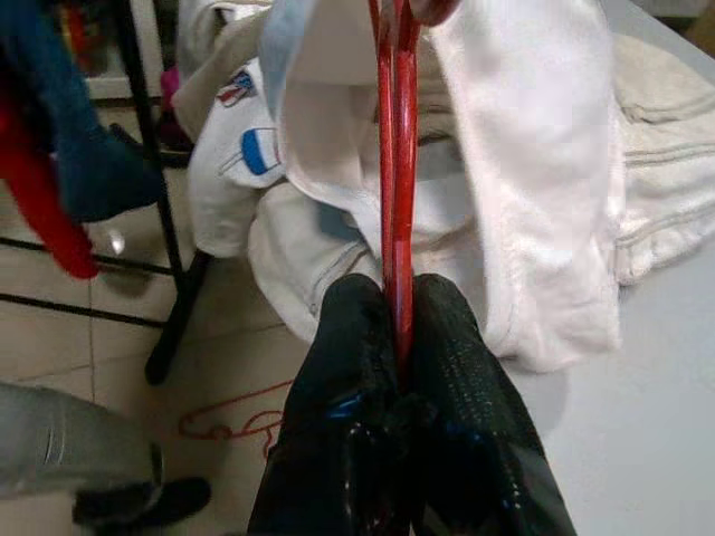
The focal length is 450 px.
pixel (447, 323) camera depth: 0.073 m
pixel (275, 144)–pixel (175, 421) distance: 0.747 m
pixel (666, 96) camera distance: 0.365 m
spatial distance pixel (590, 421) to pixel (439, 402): 0.252 m
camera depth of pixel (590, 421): 0.266 m
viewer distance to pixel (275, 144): 0.331 m
